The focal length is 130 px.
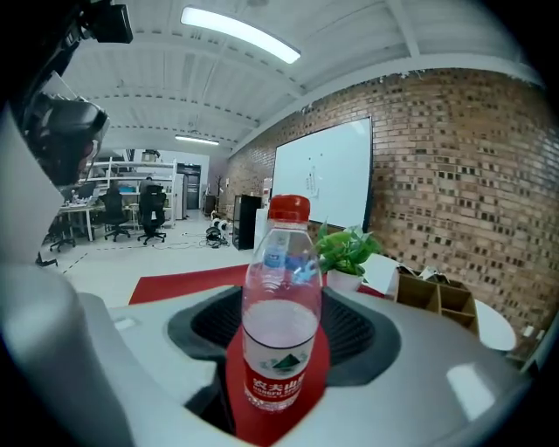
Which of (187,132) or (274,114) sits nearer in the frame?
(274,114)

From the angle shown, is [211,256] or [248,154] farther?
[248,154]

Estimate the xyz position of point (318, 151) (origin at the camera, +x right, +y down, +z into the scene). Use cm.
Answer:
(36.2, -66.7, 114.2)

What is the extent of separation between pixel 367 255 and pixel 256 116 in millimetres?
3418

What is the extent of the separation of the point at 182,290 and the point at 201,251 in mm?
2306

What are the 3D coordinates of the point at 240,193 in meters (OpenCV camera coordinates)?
(-1.084, -0.765, 3.460)

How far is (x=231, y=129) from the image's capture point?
122.74 inches

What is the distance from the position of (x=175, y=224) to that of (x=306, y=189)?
398.8cm

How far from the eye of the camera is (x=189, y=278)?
0.298m

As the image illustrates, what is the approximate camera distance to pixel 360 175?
86.1cm

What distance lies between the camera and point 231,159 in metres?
4.215

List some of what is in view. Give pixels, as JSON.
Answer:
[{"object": "bottle", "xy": [280, 328]}]

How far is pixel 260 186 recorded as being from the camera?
2609 mm

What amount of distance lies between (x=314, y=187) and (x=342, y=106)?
111.4 cm

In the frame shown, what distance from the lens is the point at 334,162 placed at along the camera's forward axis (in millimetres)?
1017

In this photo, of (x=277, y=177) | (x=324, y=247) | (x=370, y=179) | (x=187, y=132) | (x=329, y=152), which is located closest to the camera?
(x=324, y=247)

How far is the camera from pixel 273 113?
7.306 feet

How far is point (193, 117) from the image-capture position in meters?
2.360
